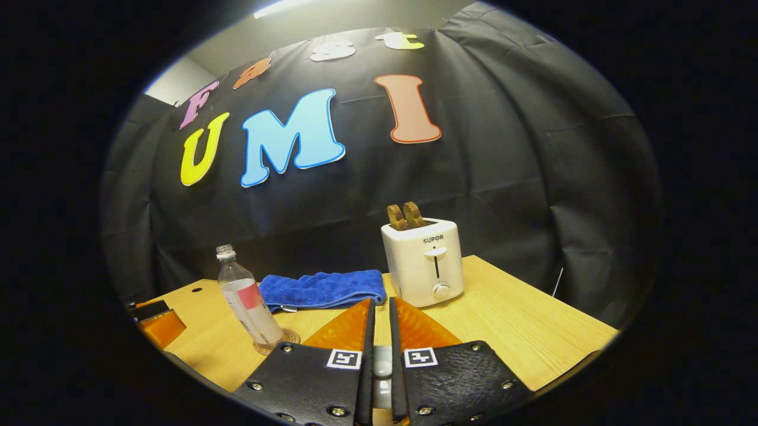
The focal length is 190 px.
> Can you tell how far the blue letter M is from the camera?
18.2 in
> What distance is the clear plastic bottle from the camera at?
6.8 in
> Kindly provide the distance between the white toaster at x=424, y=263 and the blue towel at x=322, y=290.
9.2 in
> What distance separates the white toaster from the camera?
11.1 in
